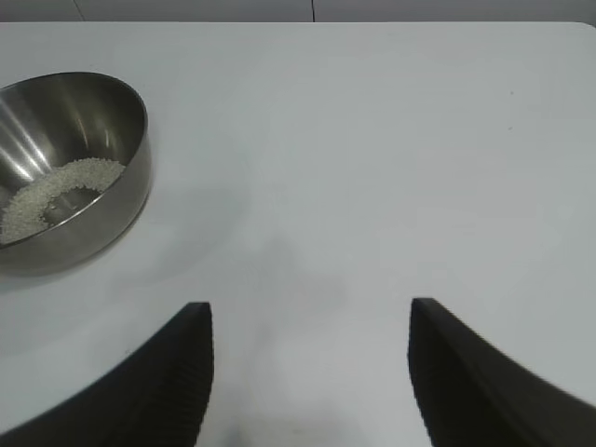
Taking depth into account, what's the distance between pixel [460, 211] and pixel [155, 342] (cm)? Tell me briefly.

Straight-line distance, pixel [460, 211] to pixel [155, 342]: 31.2 cm.

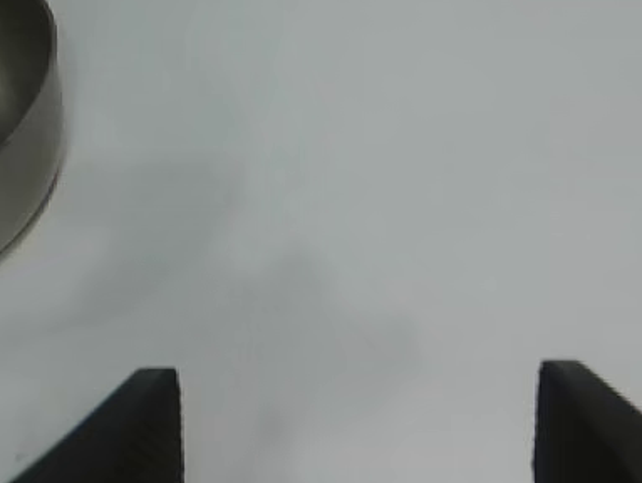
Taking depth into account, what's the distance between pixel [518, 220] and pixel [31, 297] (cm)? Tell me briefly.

Straight-line distance, pixel [518, 220] to pixel [31, 297]: 20.5 cm.

